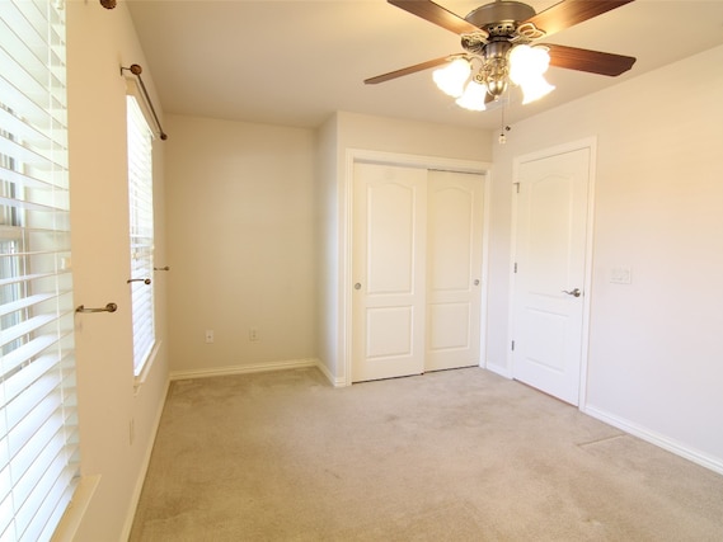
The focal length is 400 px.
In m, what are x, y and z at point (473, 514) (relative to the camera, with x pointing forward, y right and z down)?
(1.94, 0.55, 1.20)

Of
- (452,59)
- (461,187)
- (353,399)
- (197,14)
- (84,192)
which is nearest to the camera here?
(84,192)

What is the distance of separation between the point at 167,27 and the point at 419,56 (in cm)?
142

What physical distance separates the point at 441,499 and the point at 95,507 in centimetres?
152

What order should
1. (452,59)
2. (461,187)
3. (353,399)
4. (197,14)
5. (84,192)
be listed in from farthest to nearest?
(461,187), (353,399), (197,14), (452,59), (84,192)

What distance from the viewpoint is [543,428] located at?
2.84 metres

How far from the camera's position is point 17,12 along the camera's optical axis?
93cm

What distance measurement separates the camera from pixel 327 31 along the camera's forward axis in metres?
2.19

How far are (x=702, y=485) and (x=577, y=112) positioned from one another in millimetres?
2646

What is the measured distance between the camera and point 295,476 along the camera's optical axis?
2.27 m

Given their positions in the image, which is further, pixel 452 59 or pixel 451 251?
pixel 451 251

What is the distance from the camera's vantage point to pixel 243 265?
4016mm

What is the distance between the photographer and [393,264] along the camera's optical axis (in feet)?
12.6

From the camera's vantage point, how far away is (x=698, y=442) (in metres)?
2.38

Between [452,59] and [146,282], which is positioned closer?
[452,59]

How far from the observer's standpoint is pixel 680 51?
231cm

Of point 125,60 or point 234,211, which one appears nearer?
point 125,60

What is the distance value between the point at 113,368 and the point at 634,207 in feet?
10.5

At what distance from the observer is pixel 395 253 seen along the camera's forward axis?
12.6 ft

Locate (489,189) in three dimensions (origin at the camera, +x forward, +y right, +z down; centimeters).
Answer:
(410, 133, -84)

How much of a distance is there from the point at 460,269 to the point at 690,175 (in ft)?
6.82

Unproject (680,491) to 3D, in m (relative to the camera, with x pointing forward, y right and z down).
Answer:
(2.10, 1.73, 1.20)

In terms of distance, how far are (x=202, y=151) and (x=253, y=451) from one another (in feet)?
8.91
